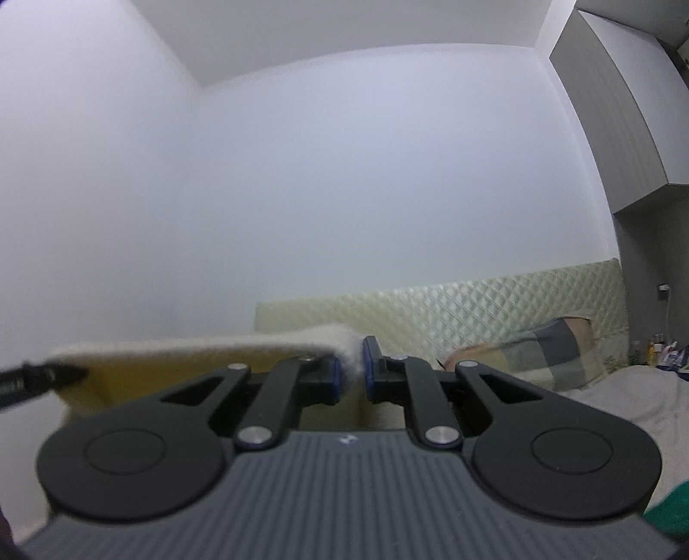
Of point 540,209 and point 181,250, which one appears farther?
point 181,250

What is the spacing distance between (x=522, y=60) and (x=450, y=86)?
1.980ft

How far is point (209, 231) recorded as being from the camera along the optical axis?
1544mm

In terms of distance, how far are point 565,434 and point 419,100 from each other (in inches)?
69.30

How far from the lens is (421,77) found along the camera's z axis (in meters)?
1.530

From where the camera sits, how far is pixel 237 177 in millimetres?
1572

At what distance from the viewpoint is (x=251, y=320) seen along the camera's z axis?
144.1 centimetres

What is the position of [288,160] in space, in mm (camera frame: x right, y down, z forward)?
(-316, -543, 1549)

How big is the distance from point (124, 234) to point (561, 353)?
1.852 metres

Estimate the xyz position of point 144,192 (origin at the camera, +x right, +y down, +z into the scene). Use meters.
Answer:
(-0.972, -0.354, 1.253)

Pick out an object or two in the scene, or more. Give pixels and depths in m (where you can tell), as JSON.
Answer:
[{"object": "quilted headboard", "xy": [473, 302], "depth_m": 1.239}, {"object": "bed", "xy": [637, 396]}]

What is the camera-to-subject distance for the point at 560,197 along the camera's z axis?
1336mm

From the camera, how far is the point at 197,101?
5.540 feet

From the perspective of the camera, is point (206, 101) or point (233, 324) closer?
point (233, 324)

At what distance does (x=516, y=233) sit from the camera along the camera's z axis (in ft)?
4.386

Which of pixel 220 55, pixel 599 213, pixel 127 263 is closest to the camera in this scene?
pixel 127 263

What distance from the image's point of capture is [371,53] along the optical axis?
5.226 ft

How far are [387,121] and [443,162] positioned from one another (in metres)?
0.360
